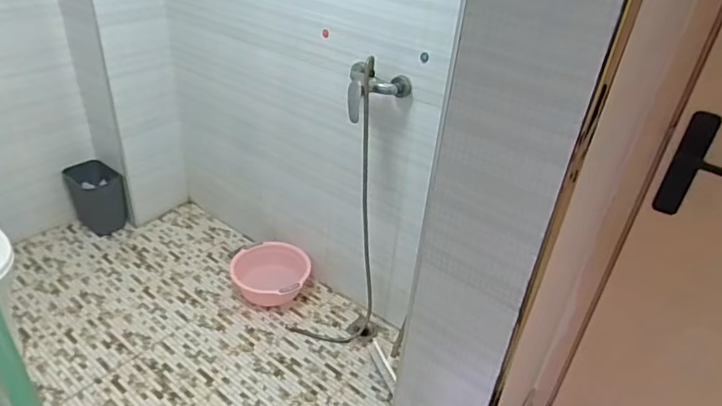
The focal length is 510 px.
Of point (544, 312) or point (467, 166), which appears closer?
point (467, 166)

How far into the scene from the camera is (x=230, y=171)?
7.153 ft

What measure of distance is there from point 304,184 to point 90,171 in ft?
2.98

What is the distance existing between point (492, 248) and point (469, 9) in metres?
0.33

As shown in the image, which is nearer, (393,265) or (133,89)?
(393,265)

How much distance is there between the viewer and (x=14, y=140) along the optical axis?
6.199 ft

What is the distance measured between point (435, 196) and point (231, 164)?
1548 mm

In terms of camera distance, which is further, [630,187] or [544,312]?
[544,312]

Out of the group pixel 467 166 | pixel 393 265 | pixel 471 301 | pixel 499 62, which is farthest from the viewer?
pixel 393 265

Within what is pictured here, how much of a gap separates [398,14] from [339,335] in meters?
1.07

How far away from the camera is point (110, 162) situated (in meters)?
2.07

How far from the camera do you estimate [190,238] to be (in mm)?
2138

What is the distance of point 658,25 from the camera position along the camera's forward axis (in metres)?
1.03

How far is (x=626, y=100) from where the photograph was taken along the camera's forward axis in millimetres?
1116

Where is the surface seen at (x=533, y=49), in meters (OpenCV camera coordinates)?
(0.205, -0.183, 0.605)

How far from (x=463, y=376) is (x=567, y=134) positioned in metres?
0.49

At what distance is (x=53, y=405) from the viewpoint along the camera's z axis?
1.46 m

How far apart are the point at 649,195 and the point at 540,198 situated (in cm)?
62.0

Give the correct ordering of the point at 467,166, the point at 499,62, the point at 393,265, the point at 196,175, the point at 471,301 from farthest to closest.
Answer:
the point at 196,175 > the point at 393,265 > the point at 471,301 > the point at 467,166 > the point at 499,62

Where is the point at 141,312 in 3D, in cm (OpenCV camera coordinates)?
(-77.2, 38.8, 178.2)

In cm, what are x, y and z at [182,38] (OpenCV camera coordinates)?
(-68.0, -62.5, 193.1)

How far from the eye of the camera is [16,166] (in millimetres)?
1926

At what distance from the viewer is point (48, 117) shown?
6.329 feet
